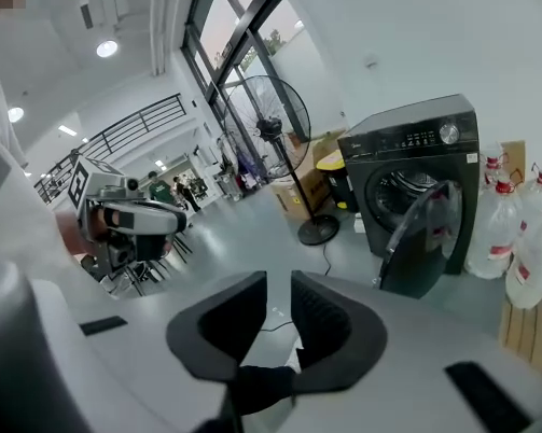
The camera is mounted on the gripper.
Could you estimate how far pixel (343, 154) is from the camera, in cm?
around 73.4 cm
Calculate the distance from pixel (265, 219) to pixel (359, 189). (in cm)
around 165.2 cm
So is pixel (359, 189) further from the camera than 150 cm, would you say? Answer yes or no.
no
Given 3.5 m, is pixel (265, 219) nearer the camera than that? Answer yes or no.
yes
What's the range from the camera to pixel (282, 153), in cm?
around 122.5 cm
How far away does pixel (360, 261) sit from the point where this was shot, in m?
around 1.073 m
